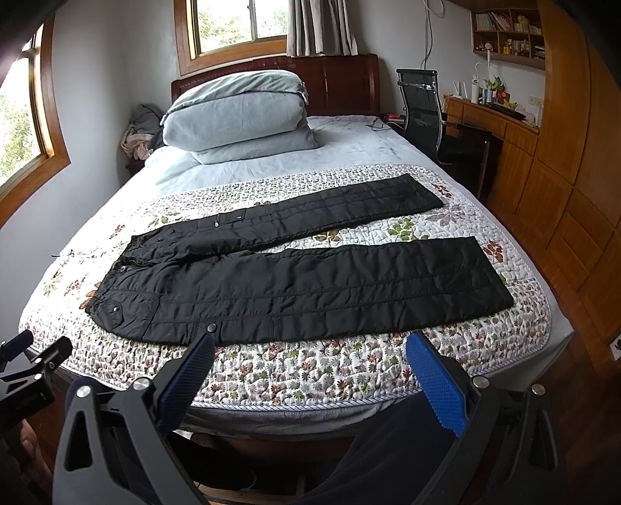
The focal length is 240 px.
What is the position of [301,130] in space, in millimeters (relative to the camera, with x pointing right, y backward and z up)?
(-41, -1019, 642)

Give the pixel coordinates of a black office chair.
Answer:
(421, 109)

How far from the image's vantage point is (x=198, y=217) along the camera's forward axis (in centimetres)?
71.8

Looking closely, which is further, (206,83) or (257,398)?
(206,83)

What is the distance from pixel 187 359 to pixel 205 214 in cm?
73.4

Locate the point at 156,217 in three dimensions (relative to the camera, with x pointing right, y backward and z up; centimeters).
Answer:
(-56.7, -74.1, 17.5)

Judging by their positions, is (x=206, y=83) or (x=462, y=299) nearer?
(x=462, y=299)

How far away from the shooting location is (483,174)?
119.7 cm

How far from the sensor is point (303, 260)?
0.479m

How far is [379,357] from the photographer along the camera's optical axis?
1.076 ft

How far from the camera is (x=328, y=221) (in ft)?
1.882

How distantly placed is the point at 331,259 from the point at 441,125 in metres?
1.166

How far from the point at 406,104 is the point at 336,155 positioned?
0.903 meters

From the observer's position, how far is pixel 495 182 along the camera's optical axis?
1.346 metres

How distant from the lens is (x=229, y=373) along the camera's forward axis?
33.7cm

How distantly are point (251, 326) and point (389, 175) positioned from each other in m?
0.698

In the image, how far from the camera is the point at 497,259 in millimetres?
421

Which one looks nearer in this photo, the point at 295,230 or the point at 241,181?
the point at 295,230
